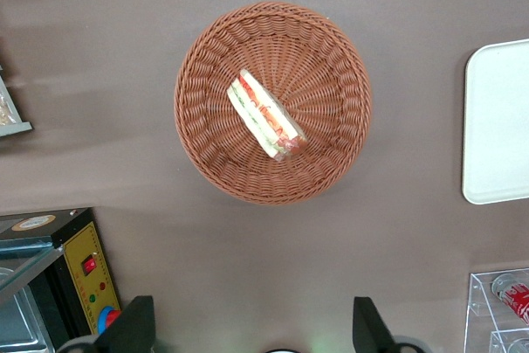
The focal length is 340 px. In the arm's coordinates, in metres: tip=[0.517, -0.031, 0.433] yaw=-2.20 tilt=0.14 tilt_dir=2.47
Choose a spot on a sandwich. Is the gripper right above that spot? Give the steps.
Sandwich: pixel (264, 115)
Where the gripper would land: (274, 147)
Error right in the picture ~ -0.011 m
Error up in the picture ~ 0.061 m
Picture right, in the arm's axes = (cos(yaw), sin(yaw)) = (cos(-2.20), sin(-2.20)) = (-0.589, -0.808)
Picture up, in the arm's axes = (-sin(yaw), cos(yaw)) = (0.808, -0.589)
Move = error right * picture right + error up * picture up = -0.011 * (-0.589, -0.808) + 0.061 * (0.808, -0.589) = (0.056, -0.027) m
Goal = tip + move = (0.517, -0.031) + (0.056, -0.027) = (0.573, -0.058) m
Distance to move = sqrt(0.056**2 + (-0.027)**2) = 0.062 m
Lined up (within 0.02 m)? 0.062 >= 0.02, so no
